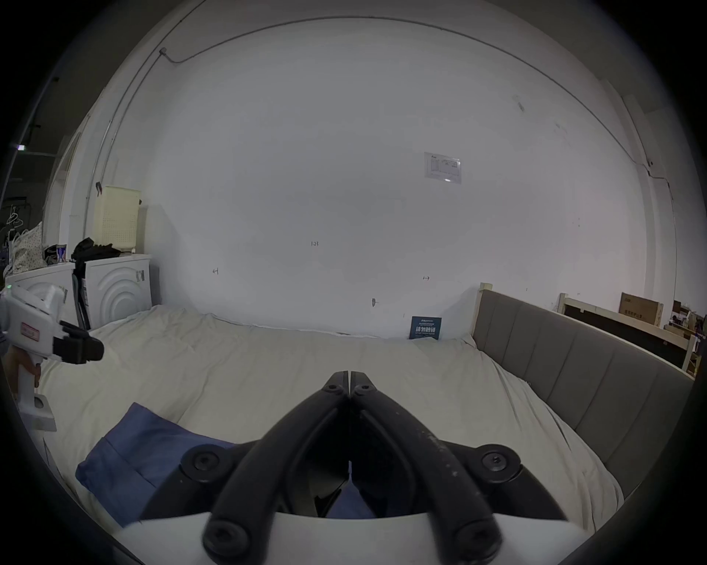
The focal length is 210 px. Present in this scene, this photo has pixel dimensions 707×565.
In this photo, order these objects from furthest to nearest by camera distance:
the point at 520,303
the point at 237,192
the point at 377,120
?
the point at 237,192
the point at 377,120
the point at 520,303

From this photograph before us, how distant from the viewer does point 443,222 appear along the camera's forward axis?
3.447 feet

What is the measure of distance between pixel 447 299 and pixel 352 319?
1.797 feet

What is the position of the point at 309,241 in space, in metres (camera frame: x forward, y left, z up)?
(1.088, 0.236, 0.222)

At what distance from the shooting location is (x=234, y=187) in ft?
3.468

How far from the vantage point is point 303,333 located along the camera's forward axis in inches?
40.67

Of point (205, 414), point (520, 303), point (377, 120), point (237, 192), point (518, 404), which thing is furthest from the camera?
point (237, 192)

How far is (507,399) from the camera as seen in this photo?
483 millimetres

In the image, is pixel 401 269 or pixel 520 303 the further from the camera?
pixel 401 269

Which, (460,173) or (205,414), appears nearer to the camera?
(205,414)

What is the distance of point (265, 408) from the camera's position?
0.464 metres

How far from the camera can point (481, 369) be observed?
0.694 meters

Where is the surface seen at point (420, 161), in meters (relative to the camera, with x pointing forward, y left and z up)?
(1.007, -0.374, 0.680)

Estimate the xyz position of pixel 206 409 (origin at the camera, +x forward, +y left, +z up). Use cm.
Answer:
(39.2, 38.5, -33.1)

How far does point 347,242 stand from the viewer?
1084mm

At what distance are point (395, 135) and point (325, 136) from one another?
39.8 cm

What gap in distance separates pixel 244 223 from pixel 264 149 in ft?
1.556

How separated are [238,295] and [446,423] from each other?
3.983ft

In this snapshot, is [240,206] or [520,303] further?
[240,206]

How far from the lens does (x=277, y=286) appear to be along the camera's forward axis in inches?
44.27

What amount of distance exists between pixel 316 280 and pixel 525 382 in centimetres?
106.6

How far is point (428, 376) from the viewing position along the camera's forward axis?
2.266ft

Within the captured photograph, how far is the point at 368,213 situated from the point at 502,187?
87.9 cm
